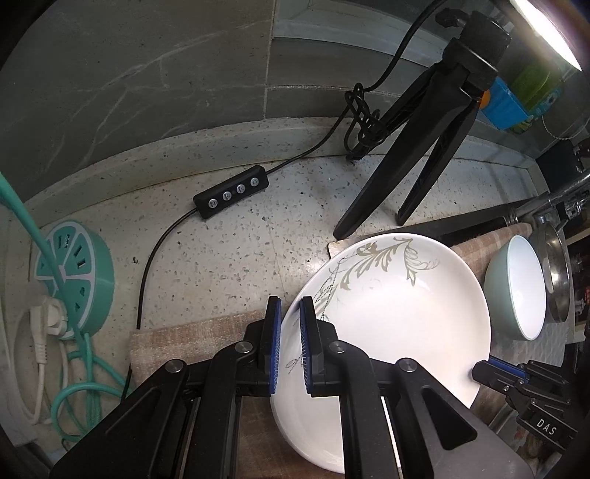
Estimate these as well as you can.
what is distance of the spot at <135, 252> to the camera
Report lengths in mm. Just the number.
177

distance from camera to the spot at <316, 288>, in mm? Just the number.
134

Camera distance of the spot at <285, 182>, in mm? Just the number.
218

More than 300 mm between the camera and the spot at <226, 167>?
No

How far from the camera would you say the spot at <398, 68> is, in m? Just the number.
0.197

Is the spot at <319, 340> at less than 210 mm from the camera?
Yes

